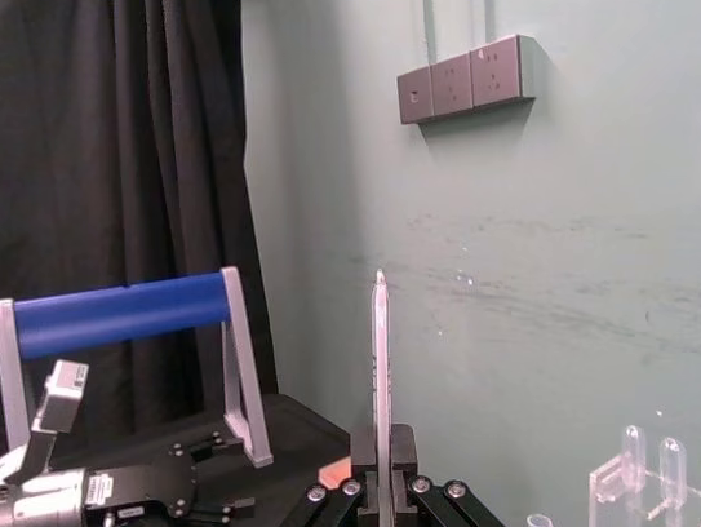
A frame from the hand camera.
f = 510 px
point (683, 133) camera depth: 58.2 centimeters.
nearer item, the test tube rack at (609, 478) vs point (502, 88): The test tube rack at (609, 478).
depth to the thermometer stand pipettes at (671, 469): 30.1 centimeters.
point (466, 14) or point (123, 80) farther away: Point (123, 80).
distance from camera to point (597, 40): 64.5 centimeters.
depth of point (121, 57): 109.8 centimeters.
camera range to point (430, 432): 105.7 centimeters.
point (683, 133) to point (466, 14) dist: 38.8 centimeters.
